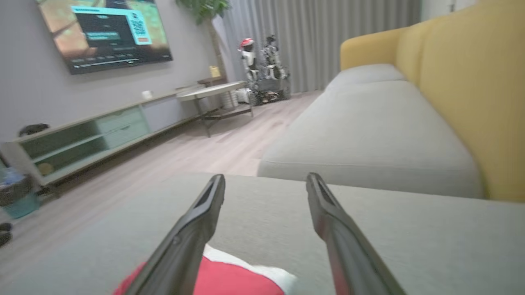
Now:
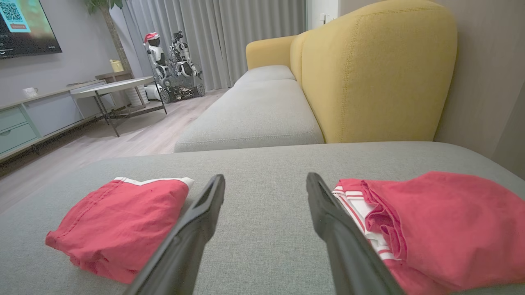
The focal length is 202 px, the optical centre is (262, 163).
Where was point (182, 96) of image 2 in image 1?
[268, 100]
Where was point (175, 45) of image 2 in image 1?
[267, 49]
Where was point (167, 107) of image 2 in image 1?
[253, 110]
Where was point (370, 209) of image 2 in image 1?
out of view
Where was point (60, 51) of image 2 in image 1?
[171, 59]
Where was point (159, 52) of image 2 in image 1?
[251, 57]
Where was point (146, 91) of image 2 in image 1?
[237, 94]
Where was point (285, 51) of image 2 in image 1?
[390, 46]
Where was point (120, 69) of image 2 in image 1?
[217, 74]
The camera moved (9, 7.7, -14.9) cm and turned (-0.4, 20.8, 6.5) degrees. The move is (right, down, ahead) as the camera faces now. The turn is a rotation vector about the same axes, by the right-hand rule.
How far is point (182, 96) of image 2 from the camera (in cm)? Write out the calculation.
In image 1: (268, 100)
Lens distortion: small
Without the rotation = (268, 100) rotated by (0.4, -20.8, -6.5) degrees = (184, 98)
Disparity in x = 184 - 182 = 2 px, too small to triangulate
Depth by eye ≈ 322.8 cm
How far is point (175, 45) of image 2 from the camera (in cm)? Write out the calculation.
In image 1: (267, 49)
Lens distortion: small
Without the rotation = (267, 49) rotated by (0.4, -20.8, -6.5) degrees = (176, 43)
Disparity in y = 43 - 45 = -2 px, too small to triangulate
Depth by eye ≈ 313.2 cm
